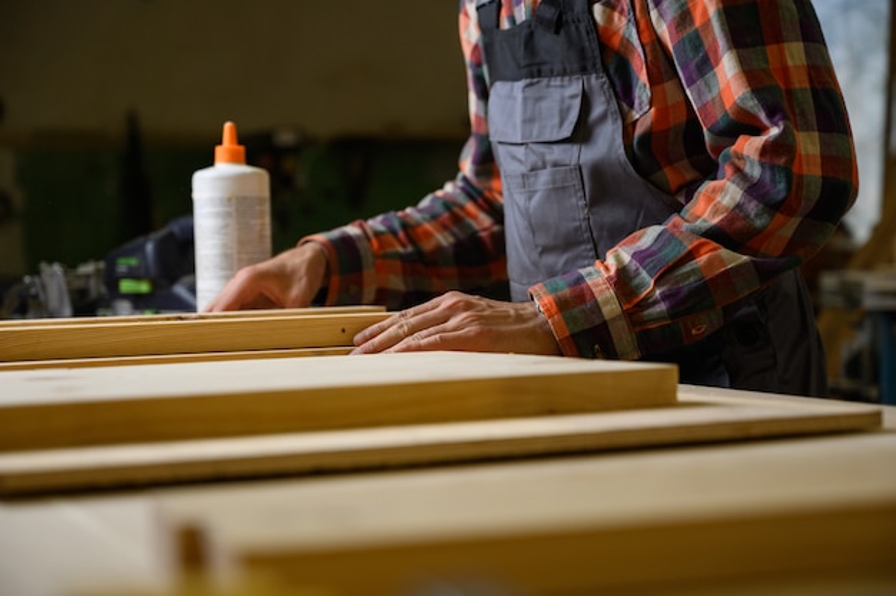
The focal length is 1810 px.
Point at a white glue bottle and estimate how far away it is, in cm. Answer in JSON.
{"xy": [228, 217], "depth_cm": 183.7}
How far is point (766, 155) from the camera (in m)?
1.519
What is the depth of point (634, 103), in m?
1.677
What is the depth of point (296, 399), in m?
1.136
